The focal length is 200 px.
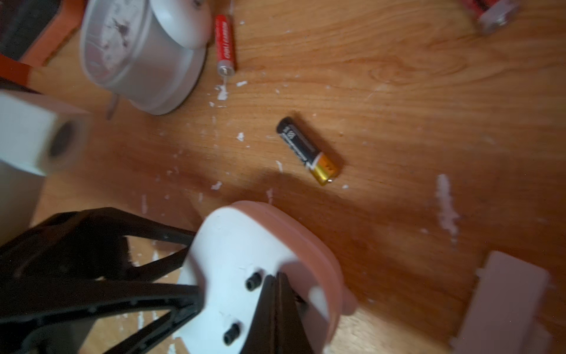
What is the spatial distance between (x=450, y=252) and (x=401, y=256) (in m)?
0.022

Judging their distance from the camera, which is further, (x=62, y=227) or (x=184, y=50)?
(x=184, y=50)

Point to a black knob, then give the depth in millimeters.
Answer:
[253, 280], 98 millimeters

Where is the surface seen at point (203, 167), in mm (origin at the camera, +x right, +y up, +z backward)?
(-66, 4, -179)

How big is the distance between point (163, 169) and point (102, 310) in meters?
0.128

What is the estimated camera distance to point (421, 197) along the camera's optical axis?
0.107 metres

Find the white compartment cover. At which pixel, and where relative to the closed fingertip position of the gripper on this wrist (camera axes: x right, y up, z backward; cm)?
(505, 300), offset (10.2, -0.3, 0.6)

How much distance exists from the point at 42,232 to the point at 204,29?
6.60 inches

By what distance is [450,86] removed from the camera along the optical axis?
10.5 cm

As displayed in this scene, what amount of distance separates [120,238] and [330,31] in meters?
0.202

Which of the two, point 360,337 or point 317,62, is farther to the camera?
point 317,62

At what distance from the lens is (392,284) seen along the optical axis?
4.31 inches

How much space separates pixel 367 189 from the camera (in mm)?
119

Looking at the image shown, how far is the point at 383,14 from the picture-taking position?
12.3cm

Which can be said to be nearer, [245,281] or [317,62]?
[245,281]

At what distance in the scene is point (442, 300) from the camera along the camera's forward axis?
100mm

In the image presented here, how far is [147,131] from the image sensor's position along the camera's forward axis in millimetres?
220

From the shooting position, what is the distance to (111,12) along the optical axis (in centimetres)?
18.9

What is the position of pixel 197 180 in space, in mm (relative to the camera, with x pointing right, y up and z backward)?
(-73, -6, -181)
